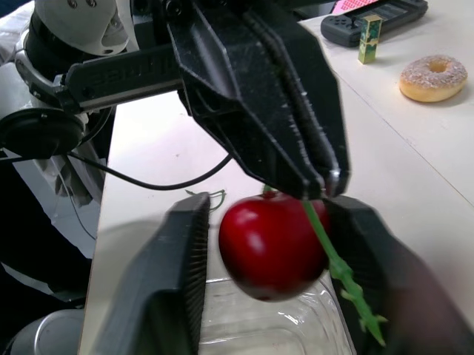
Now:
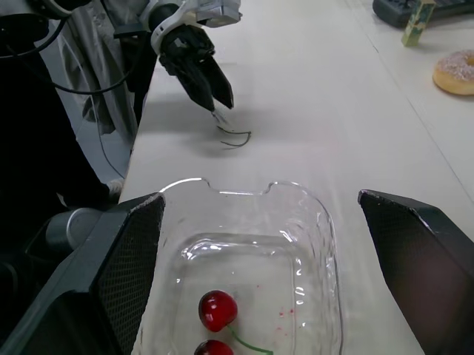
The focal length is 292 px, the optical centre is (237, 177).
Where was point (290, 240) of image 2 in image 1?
[295, 321]
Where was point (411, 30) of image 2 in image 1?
[365, 48]
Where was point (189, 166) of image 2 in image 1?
hidden
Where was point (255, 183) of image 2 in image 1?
hidden
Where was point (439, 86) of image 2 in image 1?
[409, 97]
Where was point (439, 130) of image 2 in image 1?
[424, 144]
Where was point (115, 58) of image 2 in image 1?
hidden
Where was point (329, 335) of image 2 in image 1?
out of view
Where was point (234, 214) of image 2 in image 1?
[222, 297]
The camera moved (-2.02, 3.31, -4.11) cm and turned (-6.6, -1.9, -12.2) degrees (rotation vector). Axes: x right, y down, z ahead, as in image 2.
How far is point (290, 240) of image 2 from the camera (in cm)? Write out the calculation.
Same point in image 1: (295, 321)
Lens distortion: small
With the camera's turn undone = (295, 321) rotated by (6.6, 1.9, 12.2) degrees = (275, 292)
Parallax in y = 292 - 240 = 52 px
Pixels from centre = 292 - 177 = 115 px
Depth = (focal length * move down - pixels from centre * move ahead) / parallax = (292 * 3.31 - 115 * (-4.11)) / 52 = (966.52 - (-472.65)) / 52 = 1439.17 / 52 = 27.7 cm
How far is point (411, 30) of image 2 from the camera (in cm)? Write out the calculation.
Same point in image 1: (365, 48)
Lens distortion: small
With the camera's turn undone = (365, 48) rotated by (6.6, 1.9, 12.2) degrees = (414, 37)
Parallax in y = 37 - 30 = 7 px, too small to triangulate
Depth by eye ≈ 48.7 cm
